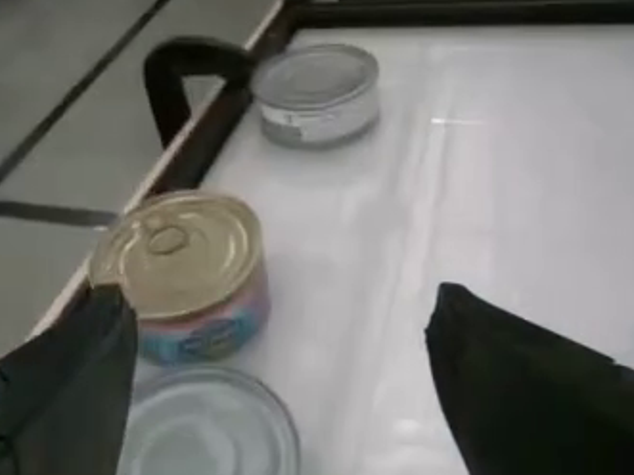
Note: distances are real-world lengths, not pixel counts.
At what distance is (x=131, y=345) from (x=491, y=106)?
14.57 inches

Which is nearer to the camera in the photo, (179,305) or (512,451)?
(512,451)

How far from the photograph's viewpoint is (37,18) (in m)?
2.903

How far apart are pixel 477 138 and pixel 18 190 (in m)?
1.788

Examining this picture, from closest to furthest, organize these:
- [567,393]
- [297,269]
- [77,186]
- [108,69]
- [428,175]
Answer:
[567,393]
[297,269]
[428,175]
[77,186]
[108,69]

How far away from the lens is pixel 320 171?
1.287ft

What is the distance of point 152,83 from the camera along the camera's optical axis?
1.566 ft

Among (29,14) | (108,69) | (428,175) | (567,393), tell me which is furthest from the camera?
(29,14)

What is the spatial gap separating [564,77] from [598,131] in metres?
0.063

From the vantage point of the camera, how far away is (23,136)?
207.9 cm

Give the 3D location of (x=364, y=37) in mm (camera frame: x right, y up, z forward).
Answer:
(38, 165, 515)

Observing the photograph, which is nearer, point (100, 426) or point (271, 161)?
point (100, 426)

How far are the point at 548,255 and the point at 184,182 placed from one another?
0.211m

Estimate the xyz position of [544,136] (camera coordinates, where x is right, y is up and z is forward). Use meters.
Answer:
(0.134, 0.061, 0.393)

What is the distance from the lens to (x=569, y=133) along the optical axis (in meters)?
0.393

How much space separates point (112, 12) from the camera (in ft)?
9.171

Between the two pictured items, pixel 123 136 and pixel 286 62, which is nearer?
pixel 286 62

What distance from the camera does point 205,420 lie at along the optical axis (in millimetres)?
235

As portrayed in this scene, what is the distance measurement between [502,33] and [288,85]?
0.612ft

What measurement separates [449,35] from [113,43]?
7.746ft

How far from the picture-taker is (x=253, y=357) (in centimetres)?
29.6

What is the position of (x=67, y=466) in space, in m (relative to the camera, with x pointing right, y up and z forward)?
(-0.029, -0.027, 0.070)

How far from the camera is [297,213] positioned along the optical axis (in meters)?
0.368
